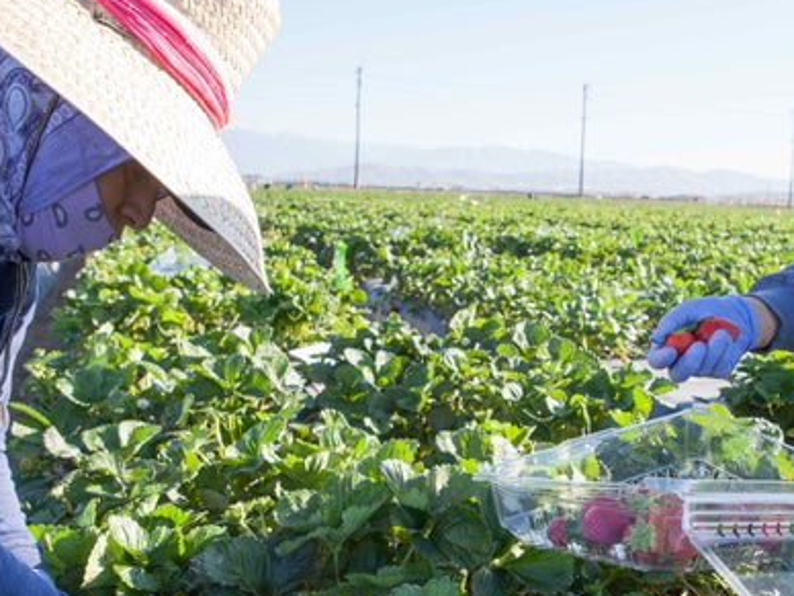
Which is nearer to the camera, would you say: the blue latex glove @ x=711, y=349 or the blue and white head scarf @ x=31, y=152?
the blue and white head scarf
